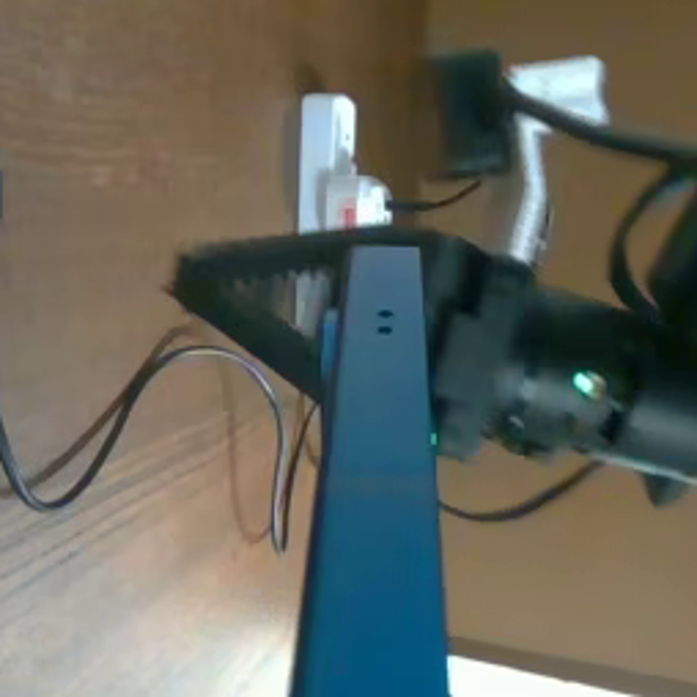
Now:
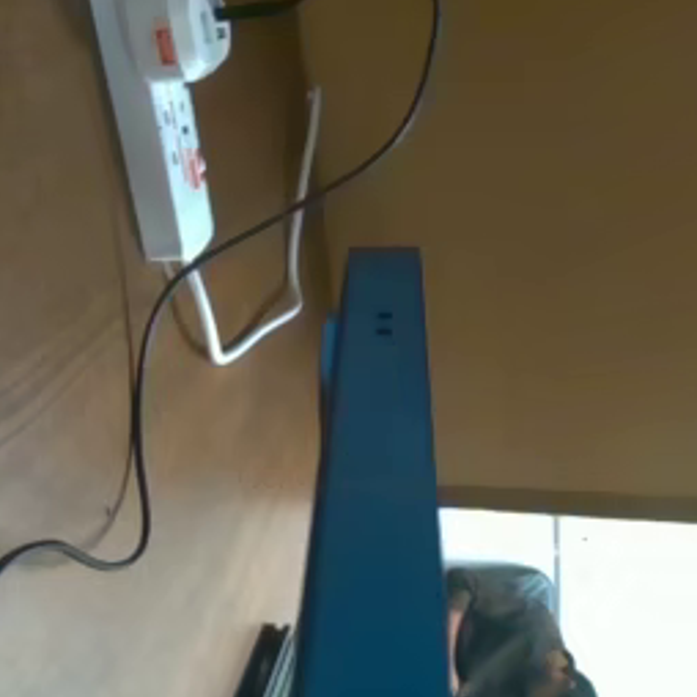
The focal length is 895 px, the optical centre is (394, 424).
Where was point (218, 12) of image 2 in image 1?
[386, 204]
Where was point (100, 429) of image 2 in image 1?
[242, 488]
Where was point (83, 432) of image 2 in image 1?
[232, 485]
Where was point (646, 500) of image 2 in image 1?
[656, 681]
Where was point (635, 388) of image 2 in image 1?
[657, 573]
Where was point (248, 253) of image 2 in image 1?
hidden
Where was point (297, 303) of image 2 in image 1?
hidden
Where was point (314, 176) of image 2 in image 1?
hidden
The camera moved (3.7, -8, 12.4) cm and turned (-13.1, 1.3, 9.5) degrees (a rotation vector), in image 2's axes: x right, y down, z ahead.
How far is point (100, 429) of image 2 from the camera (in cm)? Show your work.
In image 1: (242, 488)
Lens distortion: small
Without the rotation = (242, 488) rotated by (13.1, -1.3, -9.5) degrees = (216, 309)
Shift in y = 309 − 429 = -120 px
Pixels from centre = 309 − 424 = -115 px
Depth = (focal length × move down − pixels from centre × move ahead) ÷ shift = (895 × (-8) − (-115) × 12.4) ÷ (-120) = (-7160 − (-1426)) ÷ (-120) = -5734 ÷ (-120) = 47.8 cm
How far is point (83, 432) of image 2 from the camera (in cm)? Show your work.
In image 1: (232, 485)
Lens distortion: small
Without the rotation = (232, 485) rotated by (13.1, -1.3, -9.5) degrees = (205, 308)
Shift in y = 308 − 432 = -124 px
Pixels from centre = 308 − 424 = -116 px
Depth = (focal length × move down − pixels from centre × move ahead) ÷ shift = (895 × (-8) − (-116) × 12.4) ÷ (-124) = (-7160 − (-1438.4)) ÷ (-124) = -5721.6 ÷ (-124) = 46.1 cm
